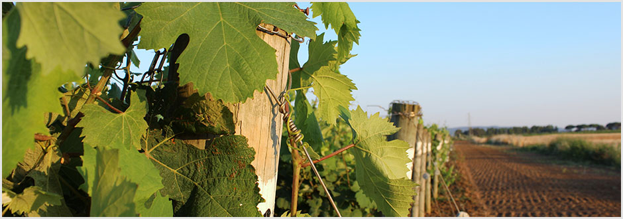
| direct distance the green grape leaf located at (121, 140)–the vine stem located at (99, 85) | 4.1 inches. |
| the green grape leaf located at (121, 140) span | 6.1 inches. |
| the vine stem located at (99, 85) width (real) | 0.4 inches. |
